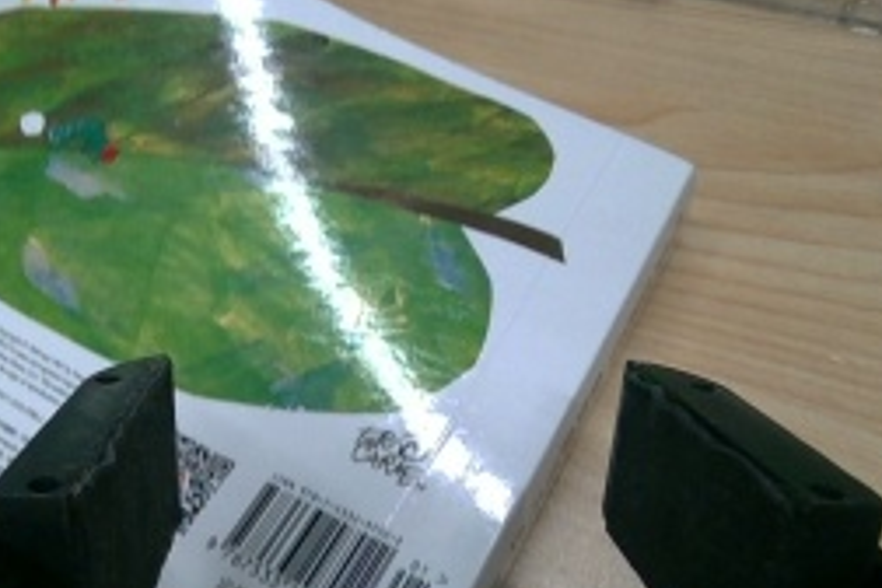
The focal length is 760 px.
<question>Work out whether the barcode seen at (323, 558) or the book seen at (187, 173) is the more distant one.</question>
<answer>book</answer>
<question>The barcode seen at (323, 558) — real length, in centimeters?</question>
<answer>2.3</answer>
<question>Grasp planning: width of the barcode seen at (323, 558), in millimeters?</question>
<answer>13</answer>
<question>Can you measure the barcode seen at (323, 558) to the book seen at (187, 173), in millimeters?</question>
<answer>86</answer>
